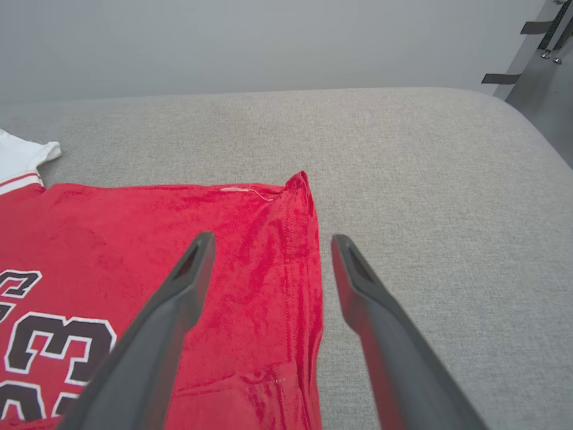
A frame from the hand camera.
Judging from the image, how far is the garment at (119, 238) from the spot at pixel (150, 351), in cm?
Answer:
Looks like 19.9 centimeters.
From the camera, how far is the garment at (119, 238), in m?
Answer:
Estimated at 0.230 meters.
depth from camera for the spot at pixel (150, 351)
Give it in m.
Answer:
I'd estimate 0.063 meters.
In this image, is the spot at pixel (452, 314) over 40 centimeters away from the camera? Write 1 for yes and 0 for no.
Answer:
0
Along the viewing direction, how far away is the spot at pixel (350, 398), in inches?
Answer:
That's 7.3 inches.
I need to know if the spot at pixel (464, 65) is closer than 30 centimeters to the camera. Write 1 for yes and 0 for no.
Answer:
0
